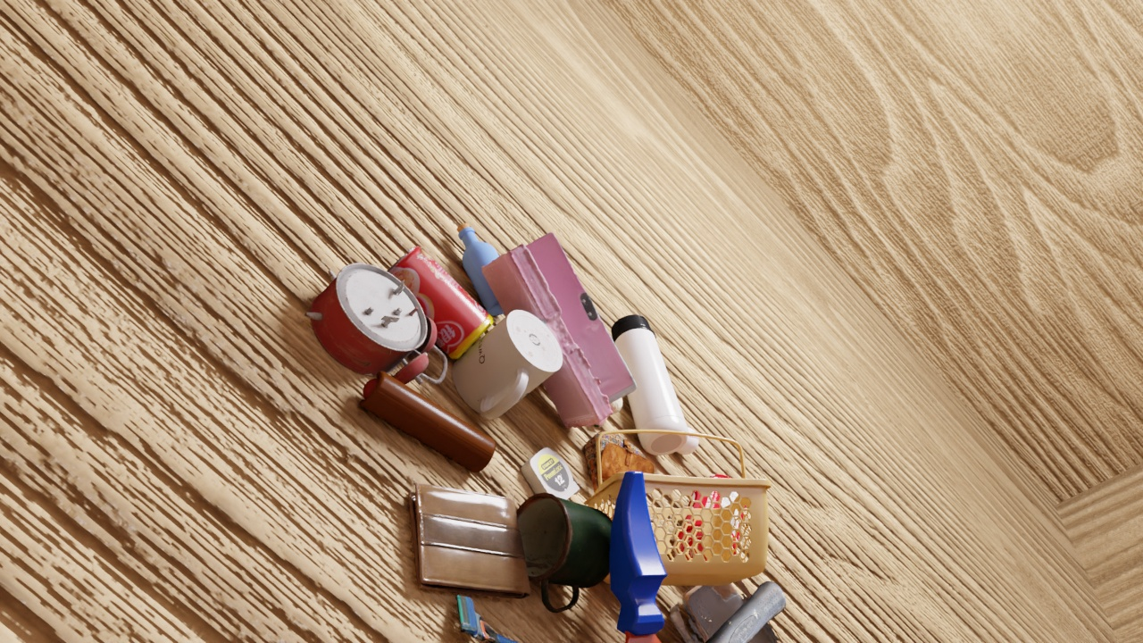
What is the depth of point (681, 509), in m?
0.854
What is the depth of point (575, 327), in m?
0.961
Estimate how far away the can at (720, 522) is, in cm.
107.4
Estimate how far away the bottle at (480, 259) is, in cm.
107.2
